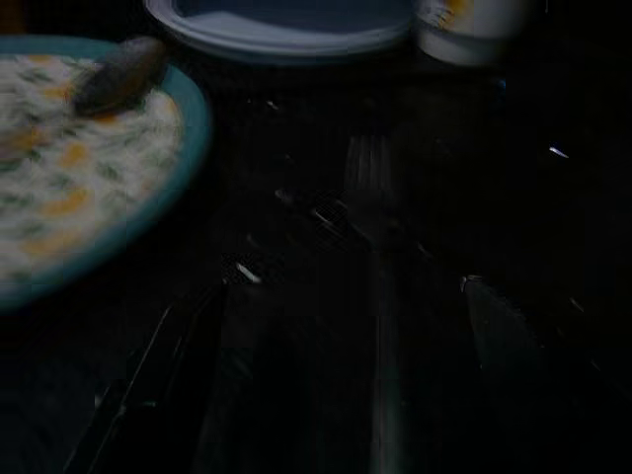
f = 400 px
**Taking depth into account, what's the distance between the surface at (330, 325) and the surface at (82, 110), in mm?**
Looks like 162 mm.

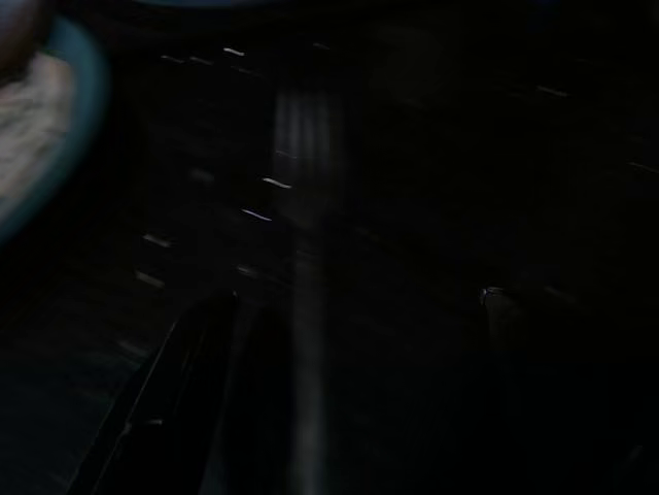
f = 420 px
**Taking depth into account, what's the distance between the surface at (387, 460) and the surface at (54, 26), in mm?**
Looks like 220 mm.

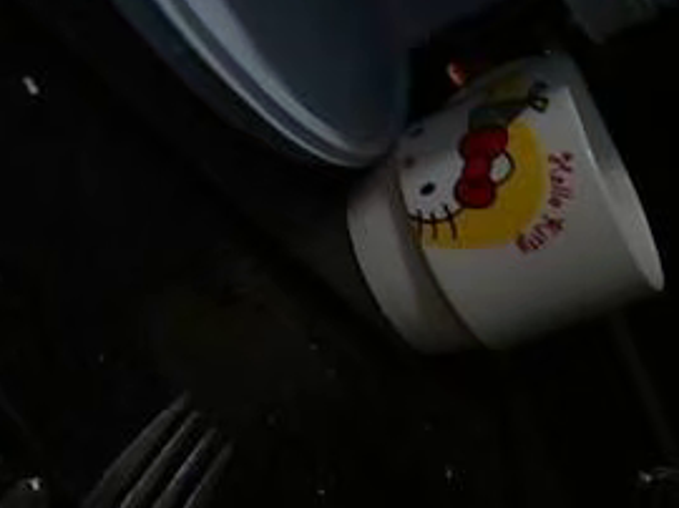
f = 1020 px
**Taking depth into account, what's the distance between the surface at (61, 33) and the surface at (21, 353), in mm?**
Looks like 92 mm.

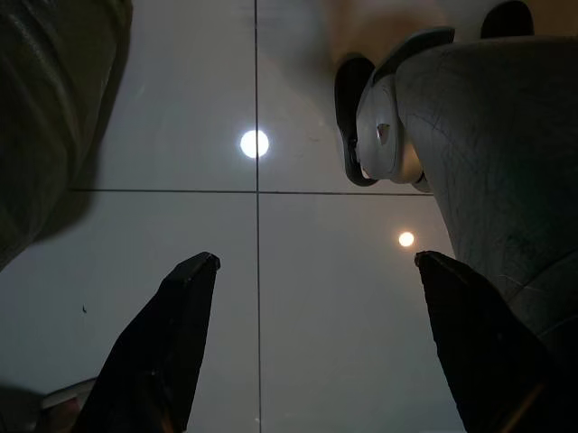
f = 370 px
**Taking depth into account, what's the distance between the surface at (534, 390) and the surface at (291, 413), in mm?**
Looks like 887 mm.

